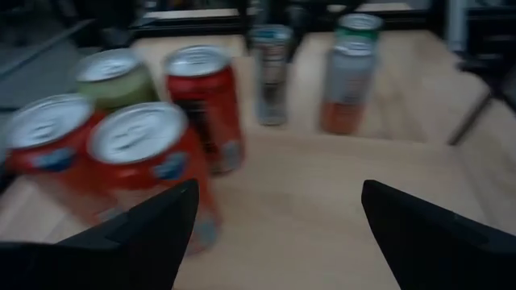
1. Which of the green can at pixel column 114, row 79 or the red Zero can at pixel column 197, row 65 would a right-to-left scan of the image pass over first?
the red Zero can
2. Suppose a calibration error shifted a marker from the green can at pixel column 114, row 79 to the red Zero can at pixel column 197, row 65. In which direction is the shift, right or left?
right
